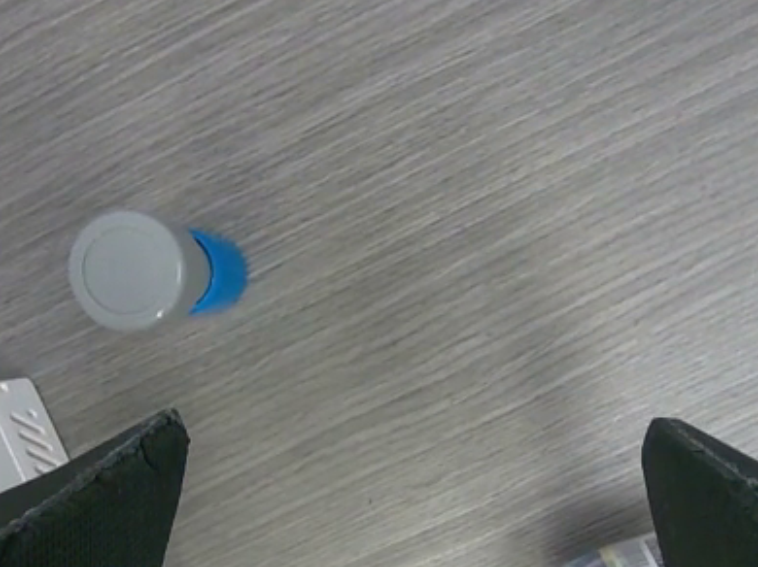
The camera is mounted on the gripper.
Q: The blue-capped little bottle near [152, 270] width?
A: 28 millimetres
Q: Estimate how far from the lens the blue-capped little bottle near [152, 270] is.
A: 200 millimetres
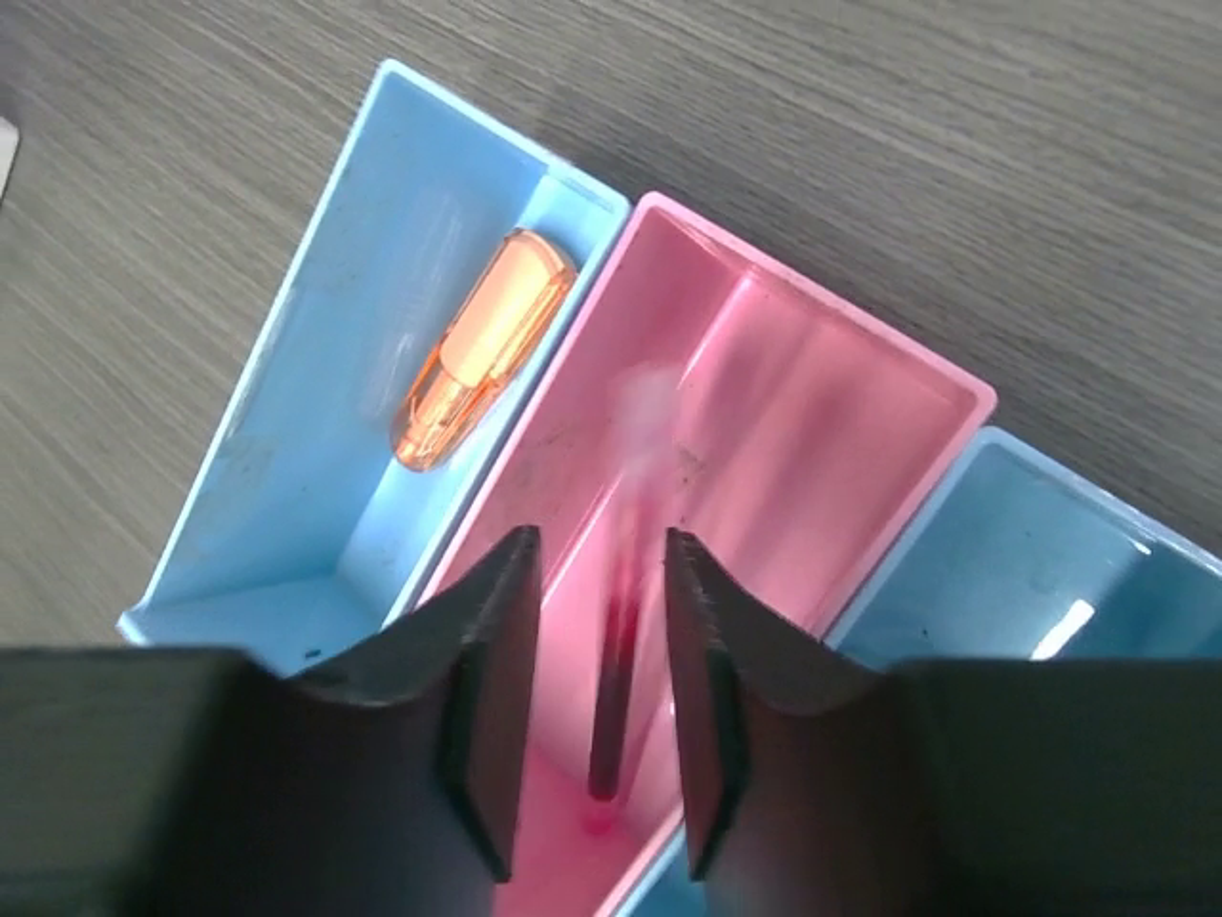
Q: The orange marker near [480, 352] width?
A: 24 millimetres
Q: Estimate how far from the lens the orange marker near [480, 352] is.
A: 223 millimetres
